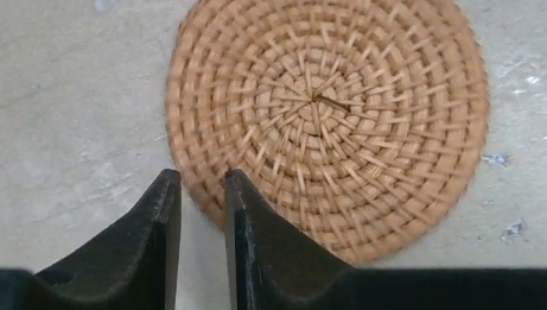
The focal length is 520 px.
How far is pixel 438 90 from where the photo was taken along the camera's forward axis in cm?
15.8

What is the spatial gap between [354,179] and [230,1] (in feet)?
0.225

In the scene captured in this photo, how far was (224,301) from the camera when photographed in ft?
0.552

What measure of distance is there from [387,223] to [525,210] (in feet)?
0.129

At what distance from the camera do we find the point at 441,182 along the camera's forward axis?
158mm

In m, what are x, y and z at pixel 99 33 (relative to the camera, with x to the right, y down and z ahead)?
(-0.062, -0.043, 0.174)

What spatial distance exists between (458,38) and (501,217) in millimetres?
54

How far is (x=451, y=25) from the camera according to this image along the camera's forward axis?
0.159 metres

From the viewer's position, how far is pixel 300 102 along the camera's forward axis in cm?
16.1

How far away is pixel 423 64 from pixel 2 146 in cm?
14.6

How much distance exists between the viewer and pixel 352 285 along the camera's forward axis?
3.8 cm

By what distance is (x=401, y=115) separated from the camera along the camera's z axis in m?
0.159

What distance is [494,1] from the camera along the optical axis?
161 mm

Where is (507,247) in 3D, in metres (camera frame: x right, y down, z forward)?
(0.067, 0.027, 0.160)

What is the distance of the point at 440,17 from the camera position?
0.159m

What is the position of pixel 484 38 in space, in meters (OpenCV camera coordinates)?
(0.062, -0.035, 0.161)

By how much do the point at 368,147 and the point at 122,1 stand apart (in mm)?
97

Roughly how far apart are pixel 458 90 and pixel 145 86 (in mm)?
99
